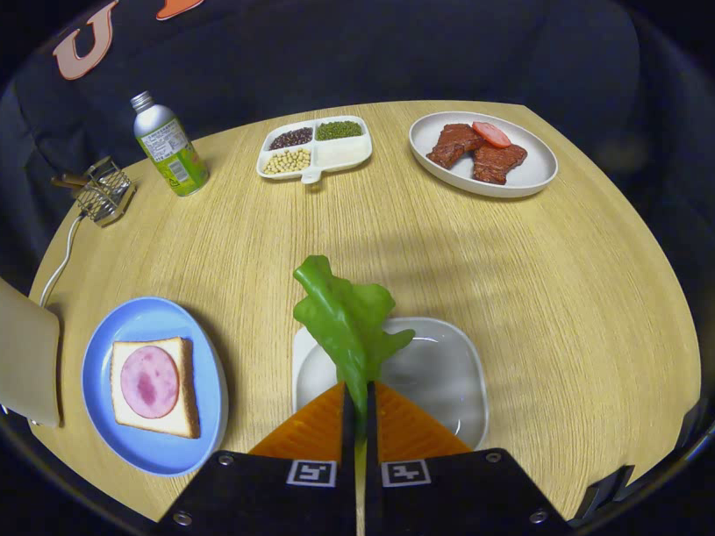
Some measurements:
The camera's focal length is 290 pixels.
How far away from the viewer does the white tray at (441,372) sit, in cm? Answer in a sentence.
The distance between the lens and the white tray at (441,372) is 19.4 centimeters.
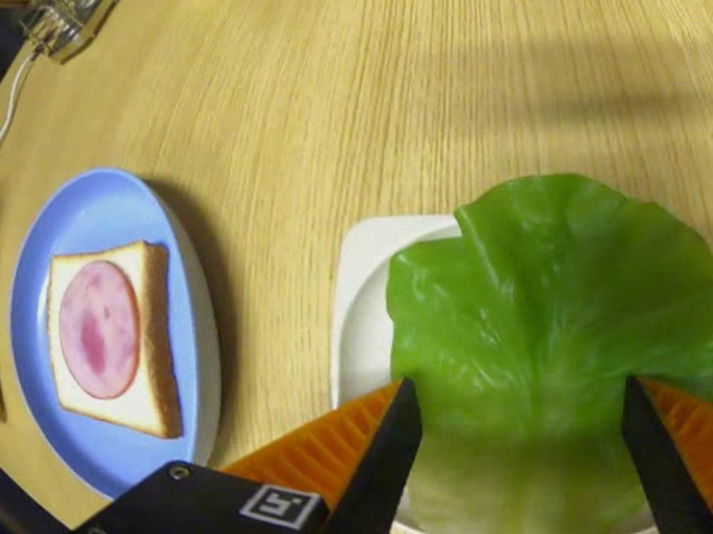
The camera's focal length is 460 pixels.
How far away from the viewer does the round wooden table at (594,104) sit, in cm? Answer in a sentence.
The distance between the lens and the round wooden table at (594,104) is 16.7 centimeters.
